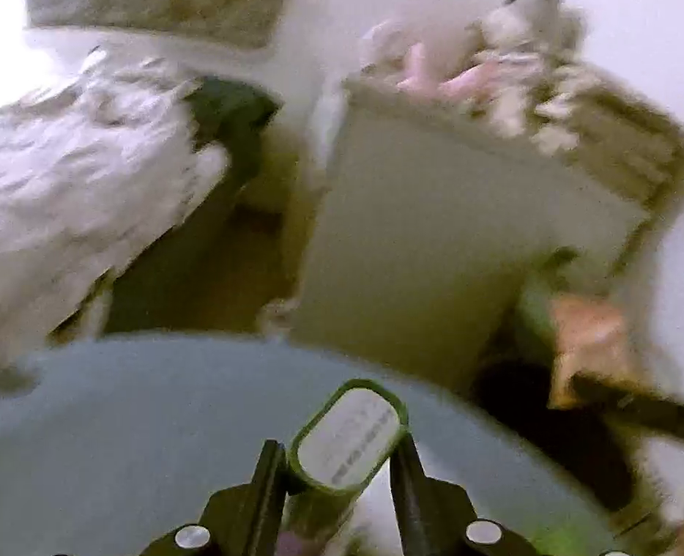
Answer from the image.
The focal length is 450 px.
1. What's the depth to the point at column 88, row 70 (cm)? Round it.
127 cm
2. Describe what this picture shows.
A black gripper holds a green-rimmed object with a white label above a rounded grey-blue surface, with rumpled white bedding and a large pale box-like piece topped with soft-looking items in the blurry room behind.
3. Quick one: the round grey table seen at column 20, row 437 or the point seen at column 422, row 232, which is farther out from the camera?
The point seen at column 422, row 232
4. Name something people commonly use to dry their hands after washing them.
A towel
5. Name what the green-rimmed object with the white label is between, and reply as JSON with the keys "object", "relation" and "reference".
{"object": "green-rimmed object with a white label", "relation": "between", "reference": "black gripper fingers"}
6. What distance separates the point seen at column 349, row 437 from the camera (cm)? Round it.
9 cm
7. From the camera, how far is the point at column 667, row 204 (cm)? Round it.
68 cm
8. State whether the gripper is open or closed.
The gripper is partly closed, with its fingers around an object.
